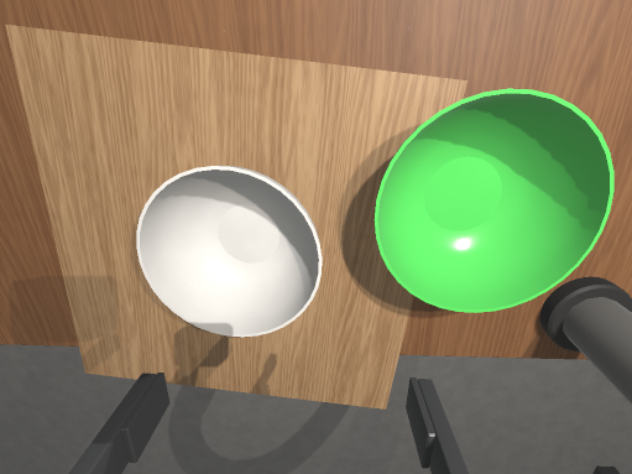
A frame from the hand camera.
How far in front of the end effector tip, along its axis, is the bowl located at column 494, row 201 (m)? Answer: 0.249 m.
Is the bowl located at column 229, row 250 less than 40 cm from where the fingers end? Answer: Yes.
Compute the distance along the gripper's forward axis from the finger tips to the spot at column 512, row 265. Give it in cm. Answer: 21.8 cm.
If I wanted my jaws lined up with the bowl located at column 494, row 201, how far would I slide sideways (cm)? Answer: Right by 18.3 cm.
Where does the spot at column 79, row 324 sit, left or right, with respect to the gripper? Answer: Left.
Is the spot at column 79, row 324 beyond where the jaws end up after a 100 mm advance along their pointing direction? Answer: Yes.
